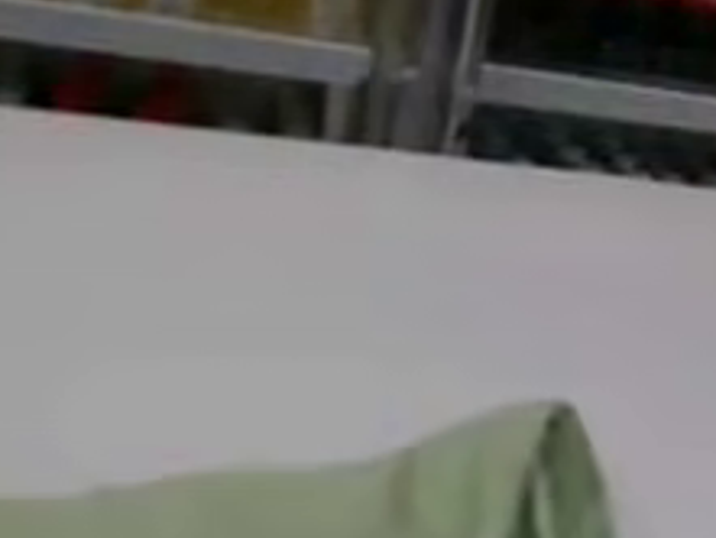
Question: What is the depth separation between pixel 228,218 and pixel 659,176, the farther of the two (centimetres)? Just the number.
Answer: 88.3

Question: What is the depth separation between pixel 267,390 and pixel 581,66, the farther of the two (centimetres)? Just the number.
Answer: 75.9

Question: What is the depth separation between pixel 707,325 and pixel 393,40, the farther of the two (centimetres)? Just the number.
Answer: 55.2

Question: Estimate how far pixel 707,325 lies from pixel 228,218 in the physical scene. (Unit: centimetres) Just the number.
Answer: 24.0

